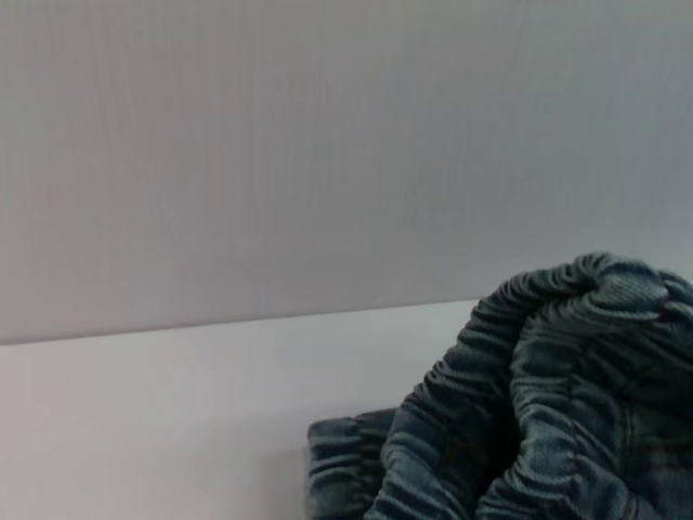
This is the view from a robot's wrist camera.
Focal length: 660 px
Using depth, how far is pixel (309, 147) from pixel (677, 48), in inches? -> Straight line: 7.4 in.
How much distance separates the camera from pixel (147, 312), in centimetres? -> 39.6 cm.
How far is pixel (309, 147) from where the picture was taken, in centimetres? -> Depth: 33.6 cm.
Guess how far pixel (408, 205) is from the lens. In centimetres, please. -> Somewhere near 37.3 cm.
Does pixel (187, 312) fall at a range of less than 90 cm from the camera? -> Yep.
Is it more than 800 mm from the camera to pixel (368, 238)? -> Nope.
